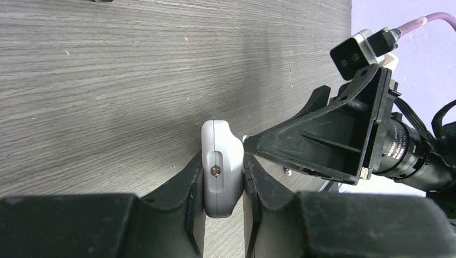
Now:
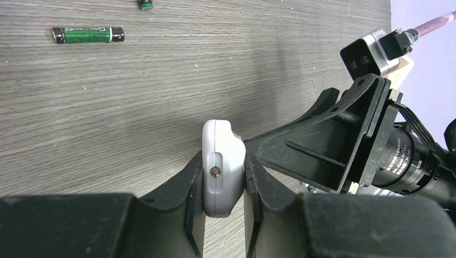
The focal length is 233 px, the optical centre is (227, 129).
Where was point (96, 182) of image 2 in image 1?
[83, 161]
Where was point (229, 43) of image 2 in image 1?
[217, 18]
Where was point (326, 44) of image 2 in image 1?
[301, 30]
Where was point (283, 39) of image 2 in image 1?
[265, 20]
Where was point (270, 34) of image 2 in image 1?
[254, 13]
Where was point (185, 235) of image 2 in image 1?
on the gripper
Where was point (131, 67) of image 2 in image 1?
[119, 34]
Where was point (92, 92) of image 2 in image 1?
[76, 58]
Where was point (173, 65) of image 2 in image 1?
[164, 35]
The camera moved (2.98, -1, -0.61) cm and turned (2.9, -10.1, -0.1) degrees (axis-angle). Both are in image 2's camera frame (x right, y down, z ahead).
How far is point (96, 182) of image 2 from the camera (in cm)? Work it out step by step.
Match in image 1: (83, 161)
Lens distortion: small
Without the rotation = (83, 161) rotated by (-2.9, 10.1, 0.1) degrees = (134, 170)
Disparity in x = 134 - 96 = 38 px
Pixels from centre = 134 - 227 = -93 px
Depth = (focal length · move right - pixels from centre · move ahead) / disparity = (233 · 2.98 - (-93) · (-0.61)) / 38 = (694.34 - 56.73) / 38 = 637.61 / 38 = 16.8 cm
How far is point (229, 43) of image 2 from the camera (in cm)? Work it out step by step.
Match in image 1: (217, 18)
Lens distortion: small
Without the rotation = (217, 18) rotated by (-2.9, 10.1, 0.1) degrees = (258, 31)
Disparity in x = 258 - 229 = 29 px
Pixels from centre = 258 - 227 = 31 px
Depth = (focal length · move right - pixels from centre · move ahead) / disparity = (233 · 2.98 - 31 · (-0.61)) / 29 = (694.34 - (-18.91)) / 29 = 713.25 / 29 = 24.6 cm
